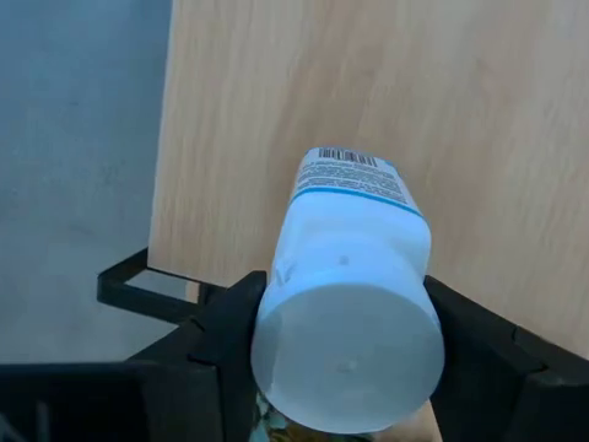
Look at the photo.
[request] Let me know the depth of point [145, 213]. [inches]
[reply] 50.9in
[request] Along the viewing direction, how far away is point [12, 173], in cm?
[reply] 135.9cm
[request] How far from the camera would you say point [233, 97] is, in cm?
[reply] 15.4cm
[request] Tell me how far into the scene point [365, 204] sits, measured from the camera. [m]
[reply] 0.091m
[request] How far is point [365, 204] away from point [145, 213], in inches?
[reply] 51.2in
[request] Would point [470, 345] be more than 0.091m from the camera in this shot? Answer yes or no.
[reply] No
